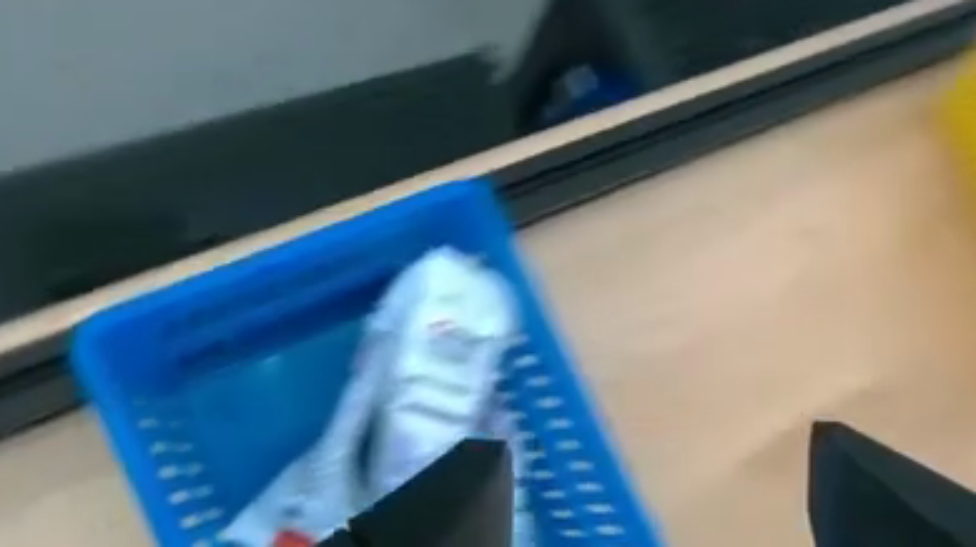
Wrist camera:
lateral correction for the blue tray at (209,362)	left
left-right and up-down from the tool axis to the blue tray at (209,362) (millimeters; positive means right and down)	-122, 43
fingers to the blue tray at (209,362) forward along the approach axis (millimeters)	126
